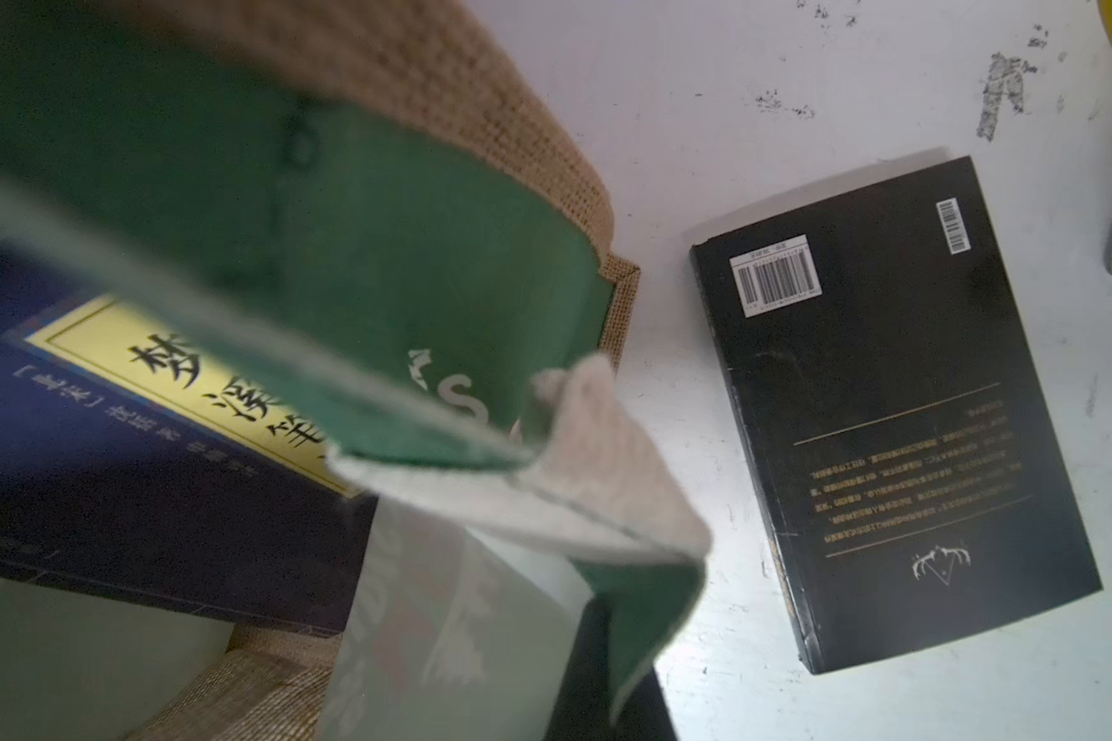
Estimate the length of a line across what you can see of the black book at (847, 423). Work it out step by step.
Actual span ≈ 14.7 cm
Edges: (744, 455), (1035, 366)
Span in the image = sqrt((1035 - 744)^2 + (455 - 366)^2) = 304 px
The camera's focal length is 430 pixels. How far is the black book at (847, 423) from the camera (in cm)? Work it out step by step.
Distance = focal length * actual span / span in the image = 430 * 14.7 / 304 = 20.8 cm
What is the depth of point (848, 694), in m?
0.222
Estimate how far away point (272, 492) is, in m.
0.155
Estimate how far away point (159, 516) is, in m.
0.138
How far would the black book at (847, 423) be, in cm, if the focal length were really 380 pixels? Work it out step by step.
Distance = focal length * actual span / span in the image = 380 * 14.7 / 304 = 18.4 cm
